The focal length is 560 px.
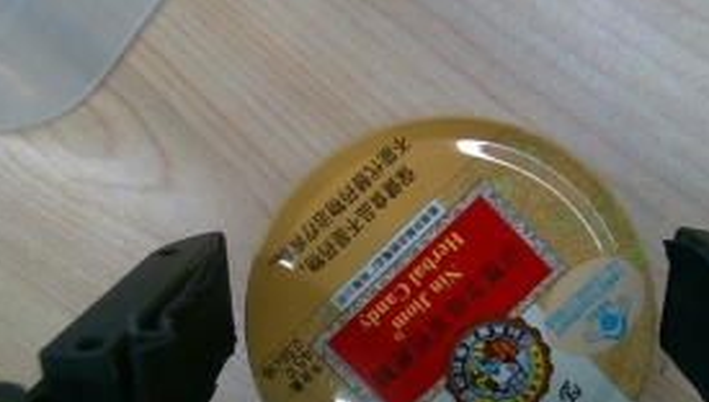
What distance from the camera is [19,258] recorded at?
123 millimetres

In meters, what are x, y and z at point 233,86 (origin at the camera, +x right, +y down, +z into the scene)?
(-0.025, -0.024, 0.119)

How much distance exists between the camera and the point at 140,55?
121 millimetres

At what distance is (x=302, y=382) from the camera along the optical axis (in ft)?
0.312

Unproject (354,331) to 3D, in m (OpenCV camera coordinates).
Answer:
(0.000, 0.022, 0.094)

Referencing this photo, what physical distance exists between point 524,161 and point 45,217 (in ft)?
0.324

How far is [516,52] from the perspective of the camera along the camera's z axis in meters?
0.113

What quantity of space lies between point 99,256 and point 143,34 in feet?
0.154

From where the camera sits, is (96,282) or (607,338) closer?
(607,338)

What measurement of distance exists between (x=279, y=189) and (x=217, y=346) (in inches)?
1.65

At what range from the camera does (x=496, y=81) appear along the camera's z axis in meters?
0.114

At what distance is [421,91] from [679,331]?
0.213 feet

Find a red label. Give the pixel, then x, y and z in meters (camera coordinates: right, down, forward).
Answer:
(449,310), at (0.016, 0.018, 0.092)

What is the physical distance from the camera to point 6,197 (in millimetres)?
124

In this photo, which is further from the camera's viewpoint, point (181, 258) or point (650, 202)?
point (650, 202)

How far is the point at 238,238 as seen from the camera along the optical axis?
0.390ft

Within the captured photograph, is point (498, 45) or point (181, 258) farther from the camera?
point (498, 45)

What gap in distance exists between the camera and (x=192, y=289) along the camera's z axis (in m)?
0.079
